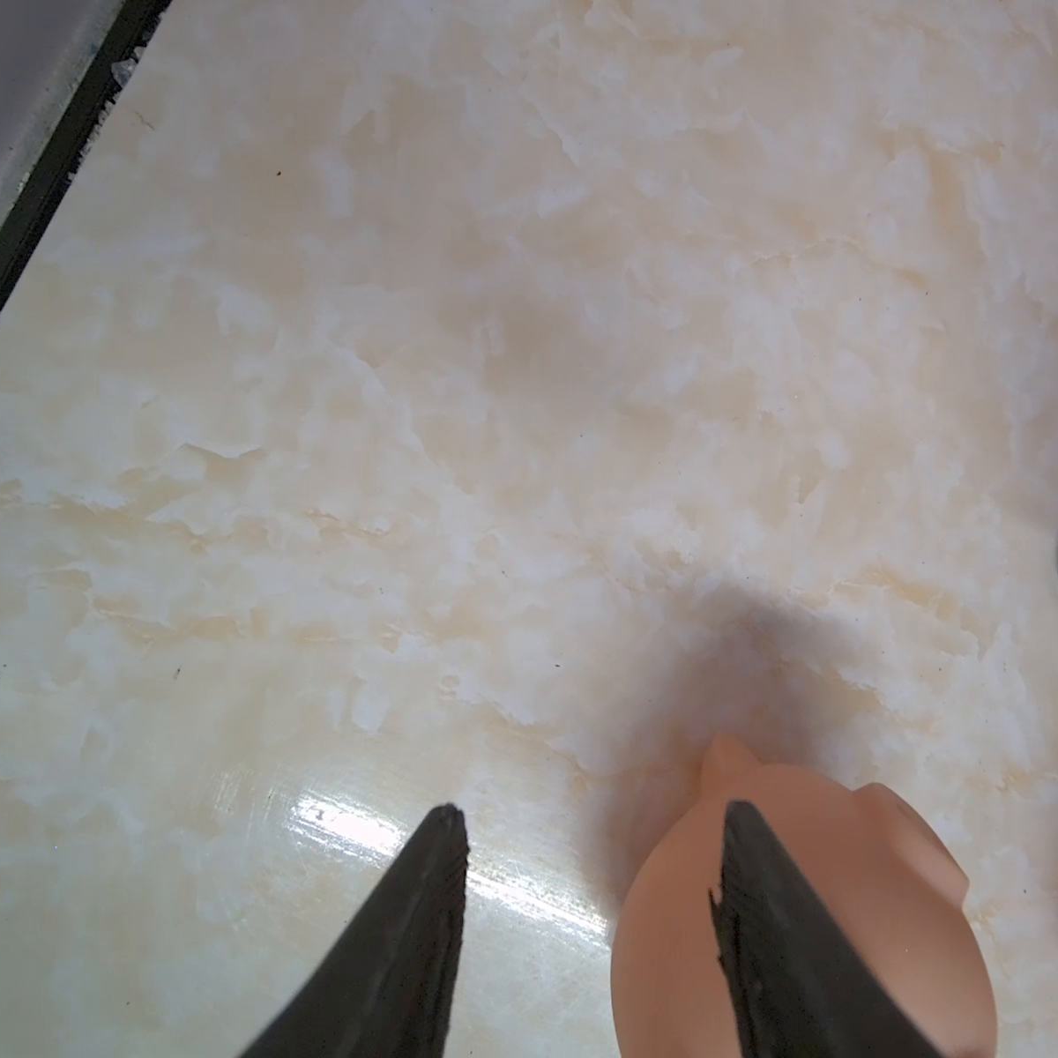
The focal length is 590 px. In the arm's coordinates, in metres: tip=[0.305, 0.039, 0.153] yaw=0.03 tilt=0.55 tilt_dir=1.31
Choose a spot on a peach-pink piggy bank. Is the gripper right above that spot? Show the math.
Peach-pink piggy bank: pixel (877, 880)
Going straight down, the gripper lands at: (523, 667)
Gap right in the picture ~ 0.092 m
Gap up in the picture ~ -0.044 m
Picture right, in the arm's axes = (cos(yaw), sin(yaw)) = (cos(0.03), sin(0.03)) = (1.000, 0.030)
Picture up, in the arm's axes = (-sin(yaw), cos(yaw)) = (-0.030, 1.000)
Move = gap right * picture right + gap up * picture up = 0.092 * (1.000, 0.030) + (-0.044) * (-0.030, 1.000) = (0.093, -0.041) m
New position = tip + move = (0.305, 0.039) + (0.093, -0.041) = (0.398, -0.002) m
Distance to move = sqrt(0.093**2 + (-0.041)**2) = 0.102 m
Lined up (within 0.02 m)? 0.102 >= 0.02, so no
